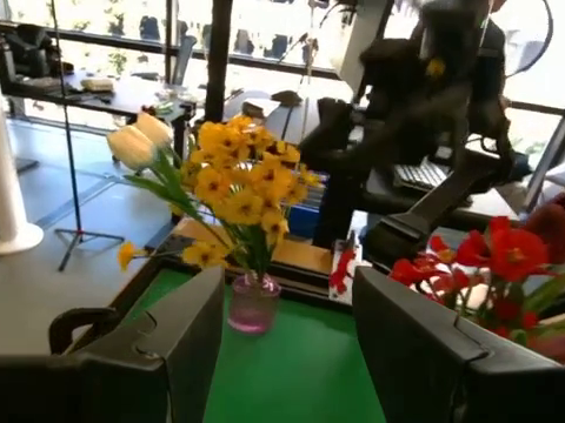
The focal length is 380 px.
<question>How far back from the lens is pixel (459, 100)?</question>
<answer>Approximately 14.4 in</answer>
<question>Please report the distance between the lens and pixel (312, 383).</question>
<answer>Approximately 18.6 in</answer>
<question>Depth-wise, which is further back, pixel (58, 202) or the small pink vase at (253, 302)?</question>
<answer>Pixel (58, 202)</answer>
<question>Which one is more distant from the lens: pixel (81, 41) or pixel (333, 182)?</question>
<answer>Pixel (81, 41)</answer>
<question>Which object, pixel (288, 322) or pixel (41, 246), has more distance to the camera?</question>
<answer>Pixel (41, 246)</answer>
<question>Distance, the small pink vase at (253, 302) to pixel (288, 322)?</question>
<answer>Approximately 3.4 in</answer>
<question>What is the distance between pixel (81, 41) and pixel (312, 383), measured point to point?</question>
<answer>Approximately 137.5 in</answer>
